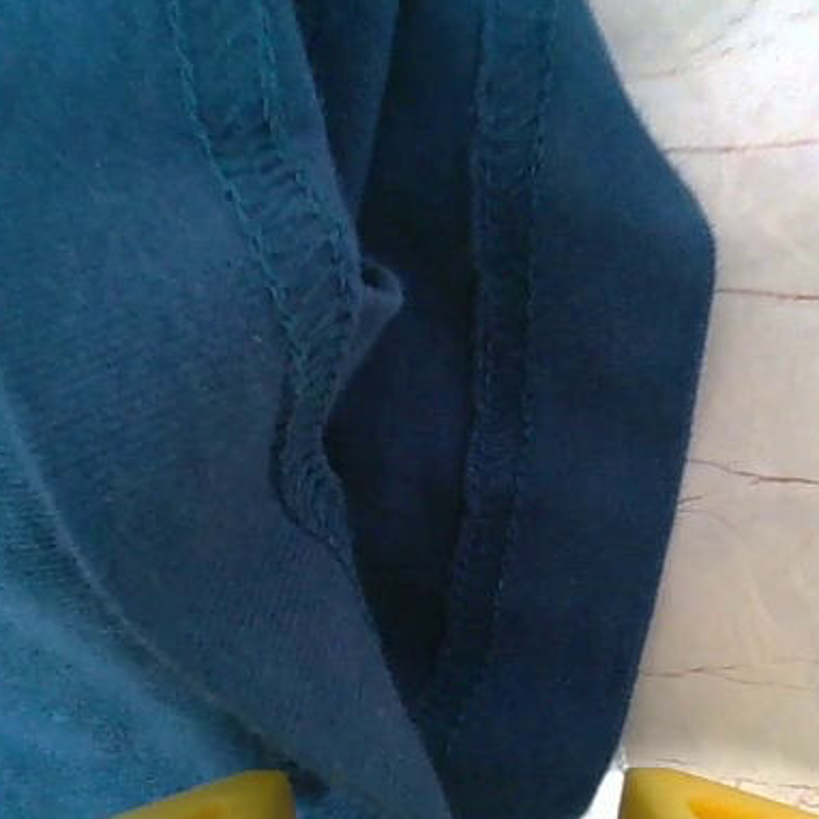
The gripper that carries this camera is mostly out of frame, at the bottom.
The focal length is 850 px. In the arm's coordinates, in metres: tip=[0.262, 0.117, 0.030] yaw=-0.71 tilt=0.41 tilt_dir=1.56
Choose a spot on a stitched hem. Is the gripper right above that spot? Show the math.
Stitched hem: at (483, 404)
Going straight down, the gripper lands at: (479, 764)
Error right in the image ≈ 0.001 m
Error up in the image ≈ 0.045 m
Image right, in the arm's axes = (cos(yaw), sin(yaw)) = (cos(-0.71), sin(-0.71)) = (0.758, -0.652)
Image up, in the arm's axes = (-sin(yaw), cos(yaw)) = (0.652, 0.758)
Move = error right × image right + error up × image up = 0.001 × (0.758, -0.652) + 0.045 × (0.652, 0.758) = (0.030, 0.033) m
New position = tip + move = (0.262, 0.117) + (0.030, 0.033) = (0.292, 0.150) m
Distance to move = √(0.030² + 0.033²) = 0.045 m
Lined up (within 0.02 m)? 0.045 ≥ 0.02, so no
